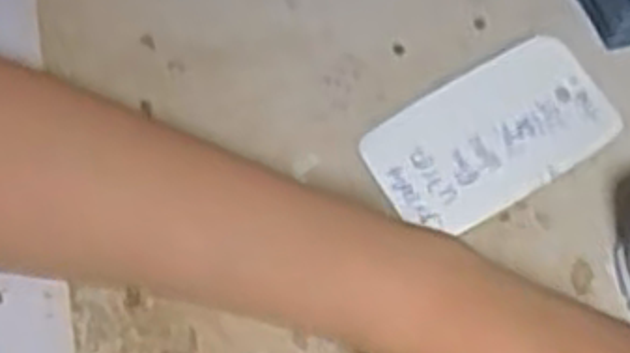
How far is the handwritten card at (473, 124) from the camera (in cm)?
45.5
